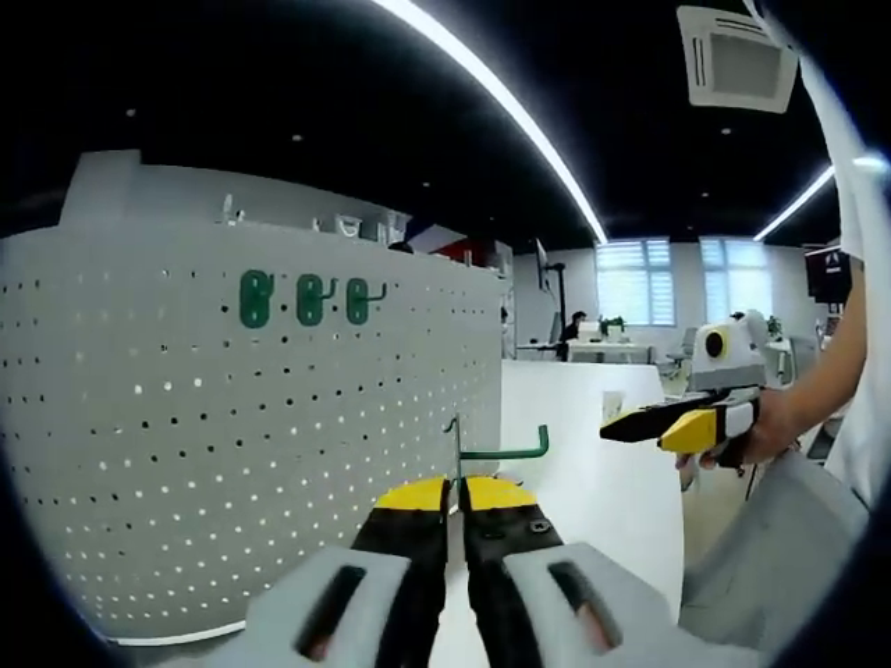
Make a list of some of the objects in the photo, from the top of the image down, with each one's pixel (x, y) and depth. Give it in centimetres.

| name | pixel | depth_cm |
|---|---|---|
| green potted plant | [614, 327] | 359.0 |
| white desk | [578, 350] | 326.5 |
| office chair | [685, 352] | 417.5 |
| white desk | [621, 500] | 37.0 |

